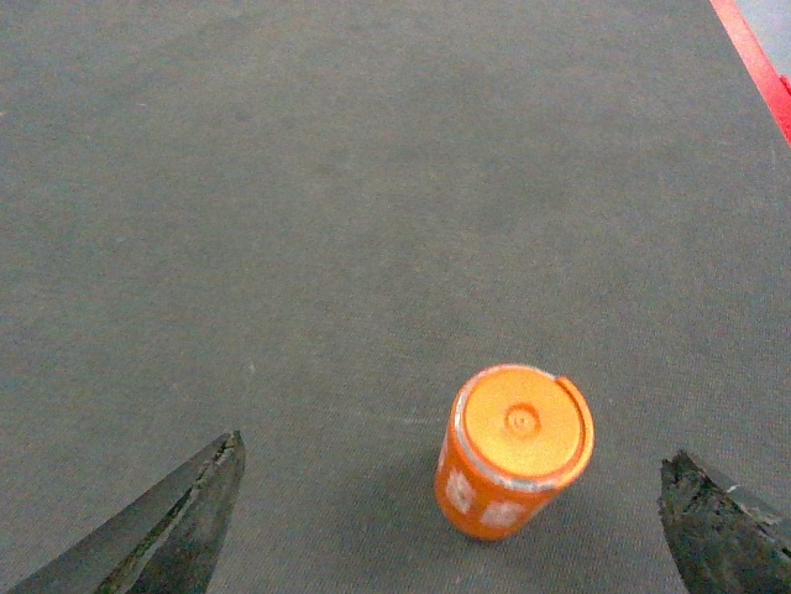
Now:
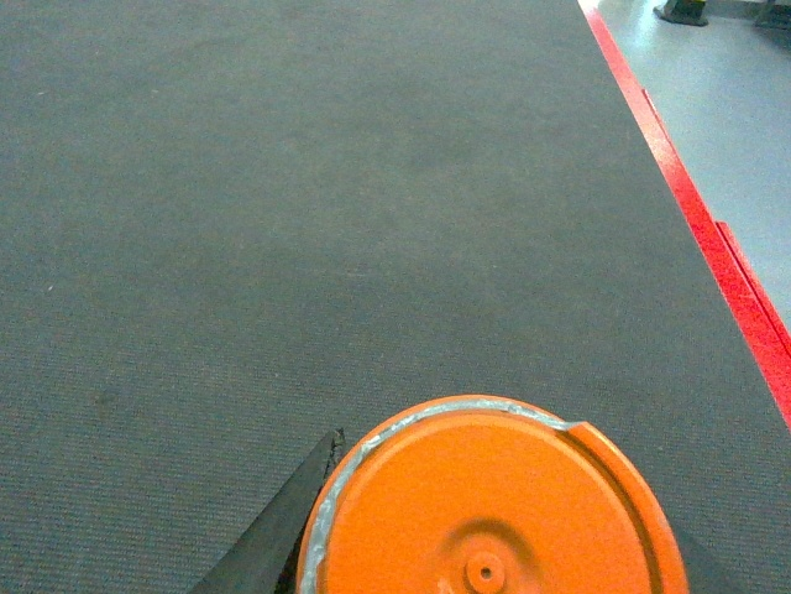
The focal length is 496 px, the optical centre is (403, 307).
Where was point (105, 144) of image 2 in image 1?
[78, 192]
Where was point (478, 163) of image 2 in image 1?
[572, 212]
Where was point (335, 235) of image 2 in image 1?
[382, 348]
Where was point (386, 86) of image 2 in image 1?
[441, 85]
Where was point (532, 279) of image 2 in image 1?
[665, 424]
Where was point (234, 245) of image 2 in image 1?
[242, 369]
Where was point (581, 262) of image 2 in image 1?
[733, 391]
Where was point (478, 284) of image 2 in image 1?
hidden
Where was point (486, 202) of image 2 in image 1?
[588, 281]
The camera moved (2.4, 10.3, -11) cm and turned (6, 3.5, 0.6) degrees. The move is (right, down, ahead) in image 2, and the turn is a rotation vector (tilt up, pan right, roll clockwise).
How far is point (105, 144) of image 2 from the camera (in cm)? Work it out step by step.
Same point in image 1: (78, 192)
Lens distortion: small
Without the rotation = (78, 192) rotated by (-6, -3.5, -0.6) degrees = (39, 246)
Shift in y = 246 - 144 = 102 px
Pixels from centre = 246 - 307 = -61 px
Depth = (focal length · move down - pixels from centre · move ahead) / shift = (496 · 10.3 - (-61) · (-11)) / 102 = (5108.8 - 671) / 102 = 4437.8 / 102 = 43.5 cm
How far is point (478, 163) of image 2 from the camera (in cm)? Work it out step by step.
Same point in image 1: (572, 212)
Lens distortion: small
Without the rotation = (572, 212) rotated by (-6, -3.5, -0.6) degrees = (536, 265)
Shift in y = 265 - 163 = 102 px
Pixels from centre = 265 - 307 = -42 px
Depth = (focal length · move down - pixels from centre · move ahead) / shift = (496 · 10.3 - (-42) · (-11)) / 102 = (5108.8 - 462) / 102 = 4646.8 / 102 = 45.6 cm
